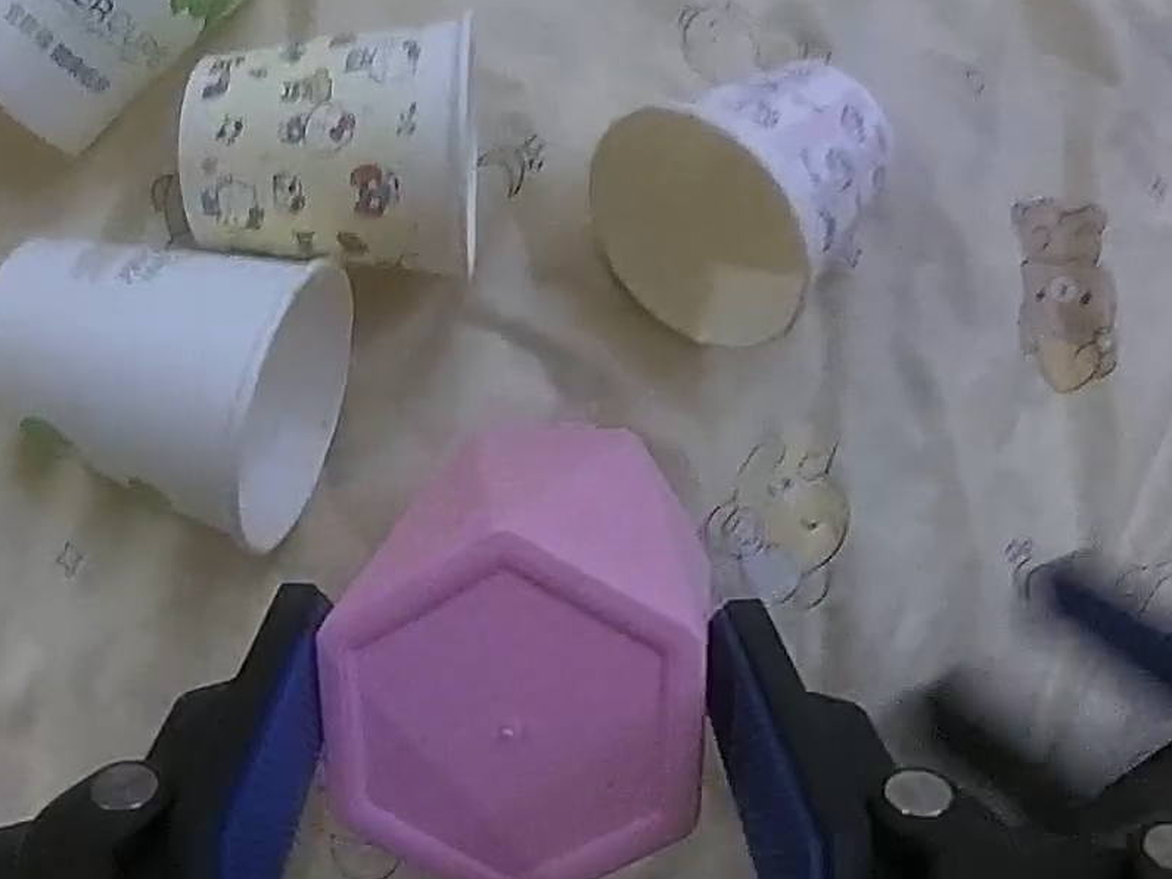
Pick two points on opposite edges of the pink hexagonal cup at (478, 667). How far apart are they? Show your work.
Real span ≈ 4.5 cm
Opposite edges: (320, 667), (705, 667)
Span in pixels = 705 − 320 = 385 px
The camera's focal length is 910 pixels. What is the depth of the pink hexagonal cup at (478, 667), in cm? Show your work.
Distance = focal length × real span ÷ span in pixels = 910 × 4.5 ÷ 385 = 10.6 cm
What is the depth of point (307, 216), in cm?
20.7
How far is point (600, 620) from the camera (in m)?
0.10
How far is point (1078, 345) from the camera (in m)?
0.28
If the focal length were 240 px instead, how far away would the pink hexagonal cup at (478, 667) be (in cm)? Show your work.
Distance = focal length × real span ÷ span in pixels = 240 × 4.5 ÷ 385 = 2.8 cm
